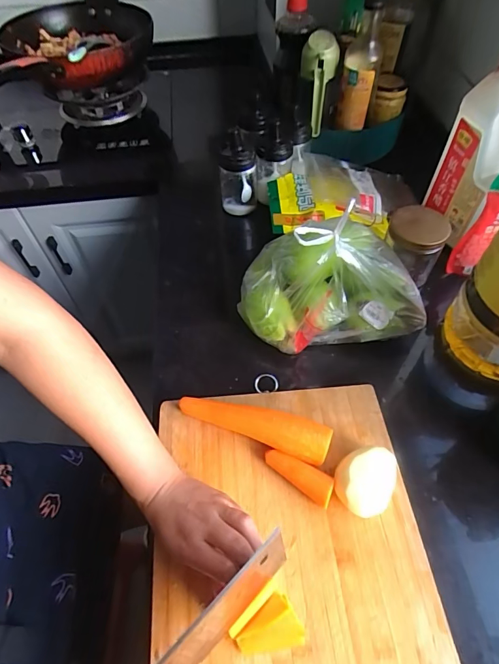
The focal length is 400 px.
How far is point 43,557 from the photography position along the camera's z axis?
46.9 cm

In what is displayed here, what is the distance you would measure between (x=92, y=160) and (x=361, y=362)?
0.68 metres

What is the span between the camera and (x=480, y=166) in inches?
23.08

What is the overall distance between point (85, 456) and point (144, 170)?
53.9 centimetres

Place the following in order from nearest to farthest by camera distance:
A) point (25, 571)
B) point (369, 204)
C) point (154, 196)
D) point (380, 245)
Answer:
point (25, 571), point (380, 245), point (369, 204), point (154, 196)

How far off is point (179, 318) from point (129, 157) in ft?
1.40

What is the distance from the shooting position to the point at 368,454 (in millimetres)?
423

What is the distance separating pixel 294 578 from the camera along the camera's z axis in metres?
0.40

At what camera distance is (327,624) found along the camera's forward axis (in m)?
0.37

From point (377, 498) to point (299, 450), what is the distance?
90 millimetres

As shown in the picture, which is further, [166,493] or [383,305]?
[383,305]

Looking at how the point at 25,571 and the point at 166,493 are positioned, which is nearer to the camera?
the point at 166,493

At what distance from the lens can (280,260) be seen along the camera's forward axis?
0.53 meters

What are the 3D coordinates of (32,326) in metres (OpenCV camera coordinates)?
(-0.168, -0.004, 0.314)

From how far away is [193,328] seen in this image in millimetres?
580

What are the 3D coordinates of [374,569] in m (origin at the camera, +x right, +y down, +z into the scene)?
(0.124, 0.234, 0.400)

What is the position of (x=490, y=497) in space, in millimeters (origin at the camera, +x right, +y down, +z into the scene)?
(271, 186, 454)

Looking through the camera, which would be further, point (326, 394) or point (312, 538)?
point (326, 394)

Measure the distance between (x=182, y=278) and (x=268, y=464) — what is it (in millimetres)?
315

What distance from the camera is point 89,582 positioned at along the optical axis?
0.49 m

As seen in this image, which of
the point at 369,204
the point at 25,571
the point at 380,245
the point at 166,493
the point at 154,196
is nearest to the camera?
the point at 166,493

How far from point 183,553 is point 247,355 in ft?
0.92

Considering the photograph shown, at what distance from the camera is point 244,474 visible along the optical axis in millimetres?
454
